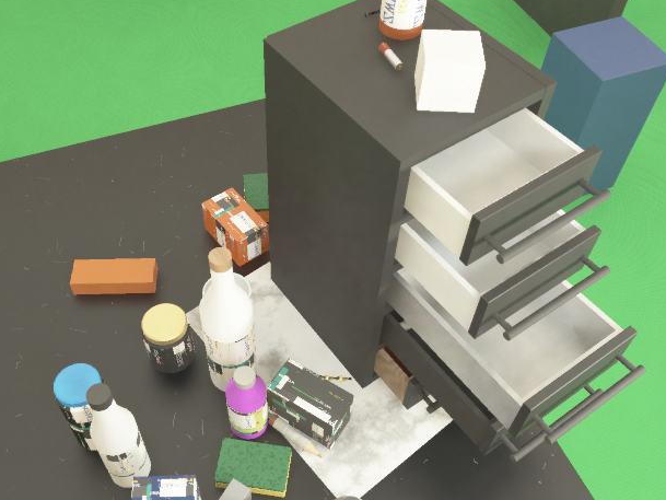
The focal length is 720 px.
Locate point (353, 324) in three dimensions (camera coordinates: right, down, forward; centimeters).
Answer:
(3.0, 11.0, 105.8)

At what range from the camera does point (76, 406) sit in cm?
94.5

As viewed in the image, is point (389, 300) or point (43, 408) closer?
point (389, 300)

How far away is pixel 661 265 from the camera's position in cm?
231.8

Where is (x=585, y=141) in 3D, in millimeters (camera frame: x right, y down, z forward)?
(772, -332, 2250)

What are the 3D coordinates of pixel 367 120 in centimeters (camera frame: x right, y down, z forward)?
(3.8, -14.3, 79.9)

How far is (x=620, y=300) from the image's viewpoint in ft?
7.29

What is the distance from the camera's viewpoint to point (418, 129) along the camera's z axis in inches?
31.27

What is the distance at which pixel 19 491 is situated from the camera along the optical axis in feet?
3.31

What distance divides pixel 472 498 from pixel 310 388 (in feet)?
0.92

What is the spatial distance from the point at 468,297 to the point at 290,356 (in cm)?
43.5

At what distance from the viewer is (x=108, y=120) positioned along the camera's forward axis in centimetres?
263.5

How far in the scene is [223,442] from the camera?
1.05 metres

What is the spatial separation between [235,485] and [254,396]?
121mm

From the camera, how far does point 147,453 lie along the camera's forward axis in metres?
1.02

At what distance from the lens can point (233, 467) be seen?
1.02 m

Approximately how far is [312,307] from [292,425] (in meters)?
0.19

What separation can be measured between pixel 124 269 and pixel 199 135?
39.9 cm

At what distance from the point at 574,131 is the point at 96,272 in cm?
157.6
